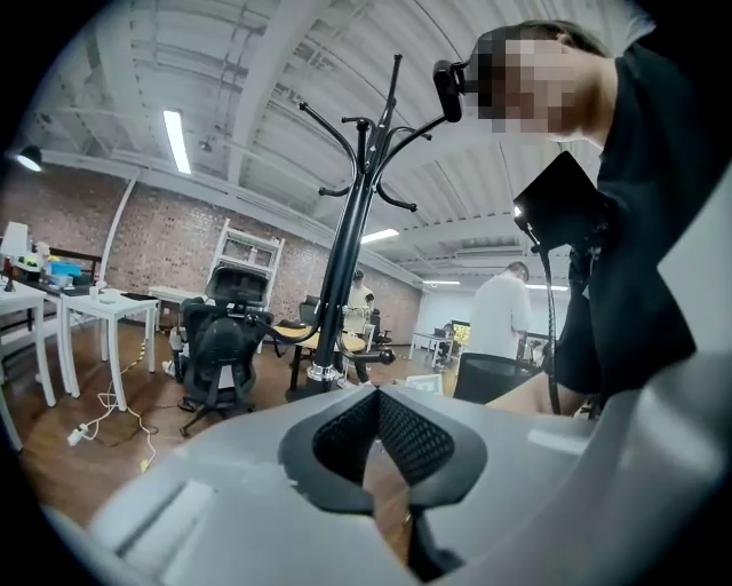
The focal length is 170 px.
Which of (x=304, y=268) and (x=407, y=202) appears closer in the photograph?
(x=407, y=202)

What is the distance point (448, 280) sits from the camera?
4716mm

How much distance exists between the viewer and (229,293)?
2.641 ft

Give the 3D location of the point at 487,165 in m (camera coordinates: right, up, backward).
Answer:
(1.330, 1.504, -1.464)

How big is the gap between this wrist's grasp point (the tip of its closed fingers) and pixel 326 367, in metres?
0.207

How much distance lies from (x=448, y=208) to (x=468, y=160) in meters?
0.986

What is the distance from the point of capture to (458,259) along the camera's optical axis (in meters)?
3.502

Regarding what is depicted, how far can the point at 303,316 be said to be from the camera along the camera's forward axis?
8.752 feet

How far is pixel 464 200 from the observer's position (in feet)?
7.125

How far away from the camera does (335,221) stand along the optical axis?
360.0 centimetres

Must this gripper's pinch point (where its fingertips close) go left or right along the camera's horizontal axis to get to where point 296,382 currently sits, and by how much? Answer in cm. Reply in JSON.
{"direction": "left", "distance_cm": 86.6}

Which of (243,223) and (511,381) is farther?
(243,223)

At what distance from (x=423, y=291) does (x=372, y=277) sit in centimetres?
179.3

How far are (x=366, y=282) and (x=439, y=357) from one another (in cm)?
321.7

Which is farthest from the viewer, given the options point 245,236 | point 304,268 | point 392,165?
point 304,268

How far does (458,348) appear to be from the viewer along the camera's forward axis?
539.0 centimetres

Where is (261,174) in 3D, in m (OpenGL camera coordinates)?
(-1.879, 2.105, -2.310)

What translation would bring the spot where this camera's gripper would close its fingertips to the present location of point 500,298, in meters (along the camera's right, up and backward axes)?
(0.819, 0.047, -0.848)

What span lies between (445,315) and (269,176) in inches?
213.58

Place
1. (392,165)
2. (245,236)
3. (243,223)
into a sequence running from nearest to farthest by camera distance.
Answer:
(392,165)
(245,236)
(243,223)

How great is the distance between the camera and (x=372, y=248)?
168.16 inches

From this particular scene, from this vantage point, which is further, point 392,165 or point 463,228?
point 463,228

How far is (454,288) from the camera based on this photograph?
4.846 metres

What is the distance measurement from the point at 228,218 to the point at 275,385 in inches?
117.35

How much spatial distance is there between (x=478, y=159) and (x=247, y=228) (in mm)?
3766

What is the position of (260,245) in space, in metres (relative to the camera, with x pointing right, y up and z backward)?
(-2.002, 0.934, -2.753)

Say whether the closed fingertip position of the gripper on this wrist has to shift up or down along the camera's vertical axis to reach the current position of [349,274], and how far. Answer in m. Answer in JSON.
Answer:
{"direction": "up", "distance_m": 0.093}
